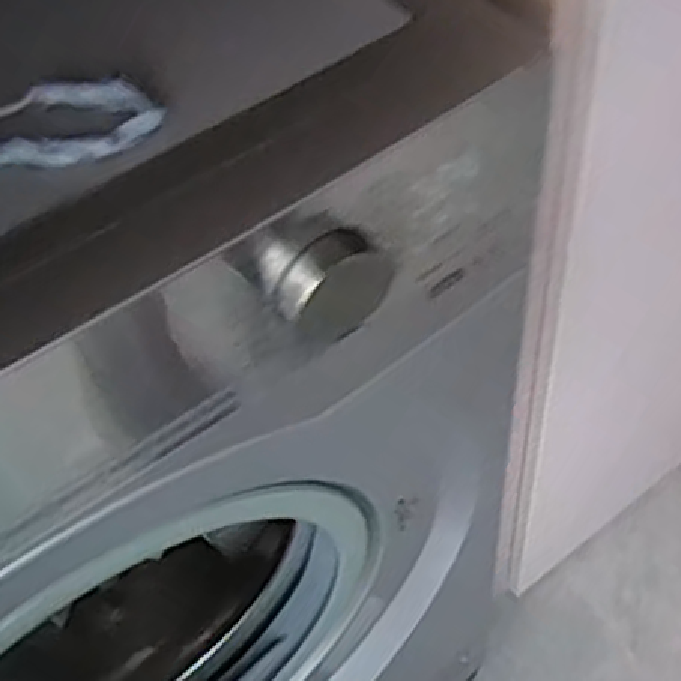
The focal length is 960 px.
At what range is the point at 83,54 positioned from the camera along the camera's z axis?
56.7cm

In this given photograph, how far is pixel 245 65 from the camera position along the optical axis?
58.7 cm

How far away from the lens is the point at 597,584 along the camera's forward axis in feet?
3.743

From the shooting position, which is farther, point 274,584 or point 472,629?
point 472,629

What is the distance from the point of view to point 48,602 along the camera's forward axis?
501 mm

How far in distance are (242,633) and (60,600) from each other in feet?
0.950

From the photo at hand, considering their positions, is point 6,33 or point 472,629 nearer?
point 6,33

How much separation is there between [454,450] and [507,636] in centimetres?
49.9

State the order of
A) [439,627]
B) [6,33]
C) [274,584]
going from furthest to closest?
[439,627], [274,584], [6,33]

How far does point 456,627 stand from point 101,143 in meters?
0.827

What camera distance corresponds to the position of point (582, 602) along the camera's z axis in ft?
3.699

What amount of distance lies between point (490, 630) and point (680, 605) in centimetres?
23.8

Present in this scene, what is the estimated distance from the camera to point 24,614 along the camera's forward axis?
1.633 ft

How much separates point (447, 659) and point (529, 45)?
79.7 cm

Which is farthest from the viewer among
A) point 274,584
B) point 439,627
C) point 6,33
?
point 439,627

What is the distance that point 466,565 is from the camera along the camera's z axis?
1104mm

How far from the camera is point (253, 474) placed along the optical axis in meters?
0.505

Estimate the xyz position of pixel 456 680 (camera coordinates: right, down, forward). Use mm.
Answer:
(128, 369, 1058)

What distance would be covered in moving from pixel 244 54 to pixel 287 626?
44.4cm

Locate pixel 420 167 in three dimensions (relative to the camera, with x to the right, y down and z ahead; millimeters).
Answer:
(34, -74, 402)

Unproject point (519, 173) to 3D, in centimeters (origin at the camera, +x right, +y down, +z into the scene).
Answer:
(8.8, -8.2, 46.2)

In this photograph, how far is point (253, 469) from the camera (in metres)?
0.499

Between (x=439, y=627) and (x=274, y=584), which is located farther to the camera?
(x=439, y=627)
